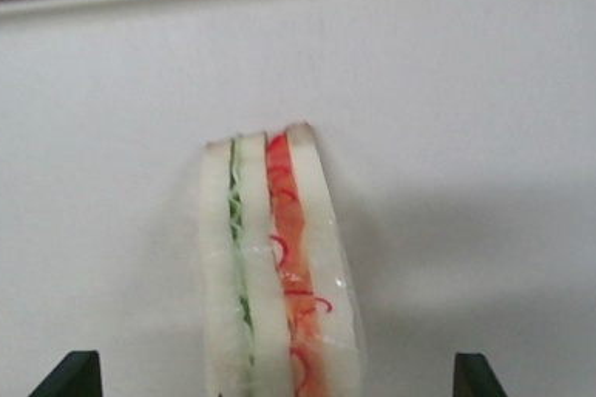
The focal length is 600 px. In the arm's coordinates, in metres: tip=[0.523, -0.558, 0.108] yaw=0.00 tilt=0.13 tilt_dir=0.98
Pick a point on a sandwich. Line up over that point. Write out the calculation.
Sandwich: at (283, 325)
Spot straight below the gripper: (282, 319)
Gap right in the image ≈ 0.000 m
Gap up in the image ≈ -0.002 m
Image right, in the arm's axes = (cos(yaw), sin(yaw)) = (cos(0.00), sin(0.00)) = (1.000, 0.000)
Image up, in the arm's axes = (-sin(yaw), cos(yaw)) = (0.000, 1.000)
Move = gap right × image right + gap up × image up = 0.000 × (1.000, 0.000) + (-0.002) × (0.000, 1.000) = (0.000, -0.002) m
Goal = tip + move = (0.523, -0.558) + (0.000, -0.002) = (0.523, -0.560) m
Length of the move = √(0.000² + (-0.002)²) = 0.002 m
Lined up before moving (within 0.02 m)? 0.002 < 0.02, so yes
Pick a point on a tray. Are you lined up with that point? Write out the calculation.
Tray: at (13, 145)
Spot straight below the gripper: (282, 319)
Gap right in the image ≈ -0.114 m
Gap up in the image ≈ 0.058 m
Image right, in the arm's axes = (cos(yaw), sin(yaw)) = (cos(0.00), sin(0.00)) = (1.000, 0.000)
Image up, in the arm's axes = (-sin(yaw), cos(yaw)) = (0.000, 1.000)
Move = gap right × image right + gap up × image up = -0.114 × (1.000, 0.000) + 0.058 × (0.000, 1.000) = (-0.114, 0.058) m
Goal = tip + move = (0.523, -0.558) + (-0.114, 0.058) = (0.409, -0.500) m
Length of the move = √((-0.114)² + 0.058²) = 0.128 m
Lined up (within 0.02 m)? 0.128 ≥ 0.02, so no
